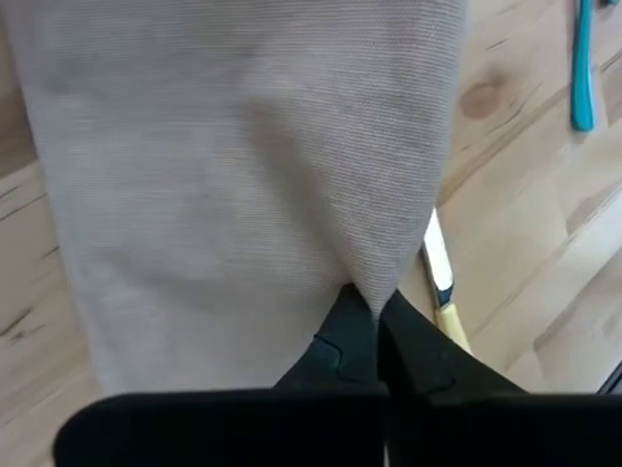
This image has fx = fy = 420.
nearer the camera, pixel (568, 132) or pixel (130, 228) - Pixel (130, 228)
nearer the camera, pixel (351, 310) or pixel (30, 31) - Pixel (351, 310)
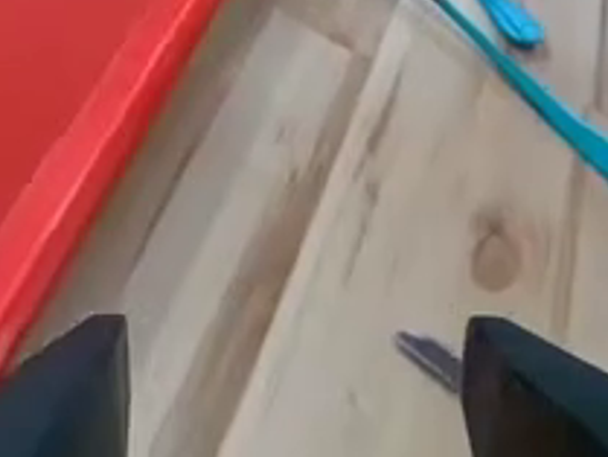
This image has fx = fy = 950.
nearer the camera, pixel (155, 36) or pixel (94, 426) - Pixel (94, 426)
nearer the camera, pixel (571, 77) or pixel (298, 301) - Pixel (298, 301)
